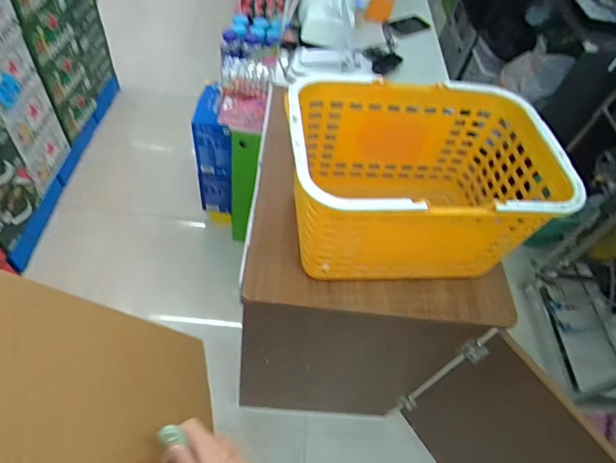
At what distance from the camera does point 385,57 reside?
116.4 centimetres

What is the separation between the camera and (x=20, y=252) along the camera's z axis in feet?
4.719

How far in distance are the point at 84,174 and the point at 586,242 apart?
2.028 metres

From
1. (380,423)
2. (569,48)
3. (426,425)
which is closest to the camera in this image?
(426,425)

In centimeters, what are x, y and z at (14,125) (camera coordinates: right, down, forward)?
(-94.8, -34.2, 134.4)

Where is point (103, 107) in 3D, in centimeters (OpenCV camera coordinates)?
(-95.7, -58.2, 194.7)

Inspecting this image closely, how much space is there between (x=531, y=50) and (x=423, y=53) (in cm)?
96.6

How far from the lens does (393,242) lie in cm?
65.9

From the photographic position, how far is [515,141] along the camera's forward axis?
2.386 feet

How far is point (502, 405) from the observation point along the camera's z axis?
871mm

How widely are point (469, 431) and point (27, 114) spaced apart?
64.80 inches

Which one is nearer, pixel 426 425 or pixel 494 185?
pixel 494 185

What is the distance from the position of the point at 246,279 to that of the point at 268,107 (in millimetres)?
473

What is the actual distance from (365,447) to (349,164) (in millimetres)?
944

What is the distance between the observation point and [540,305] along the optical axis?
62.53 inches

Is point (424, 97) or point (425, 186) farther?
point (425, 186)

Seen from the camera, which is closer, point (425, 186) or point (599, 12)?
point (425, 186)

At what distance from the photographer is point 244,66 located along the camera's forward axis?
3.973ft

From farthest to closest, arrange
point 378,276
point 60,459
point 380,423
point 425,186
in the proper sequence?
point 380,423 > point 425,186 > point 378,276 > point 60,459

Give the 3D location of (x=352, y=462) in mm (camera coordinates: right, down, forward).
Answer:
(142, 741, 1333)

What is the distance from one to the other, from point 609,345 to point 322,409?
118.0 centimetres

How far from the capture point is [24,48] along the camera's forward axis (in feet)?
4.420

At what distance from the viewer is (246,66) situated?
3.995 ft
